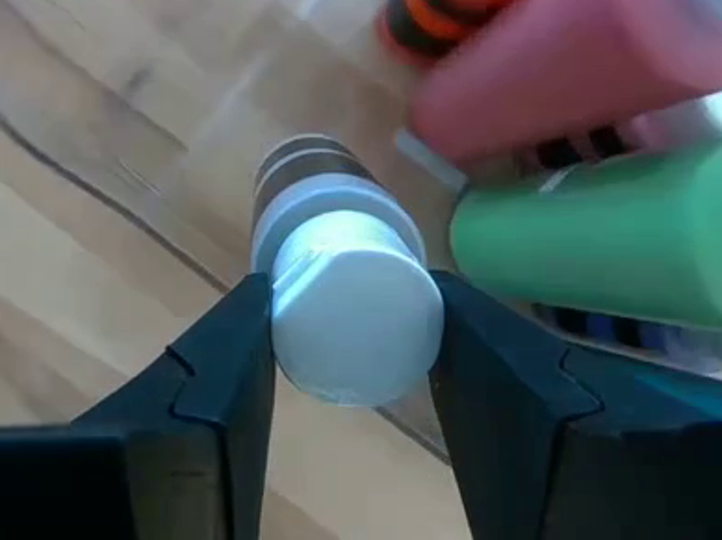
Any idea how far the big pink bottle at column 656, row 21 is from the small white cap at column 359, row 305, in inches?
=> 4 in
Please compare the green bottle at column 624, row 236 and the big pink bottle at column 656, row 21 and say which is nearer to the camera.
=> the big pink bottle
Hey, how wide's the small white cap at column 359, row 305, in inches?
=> 1 in
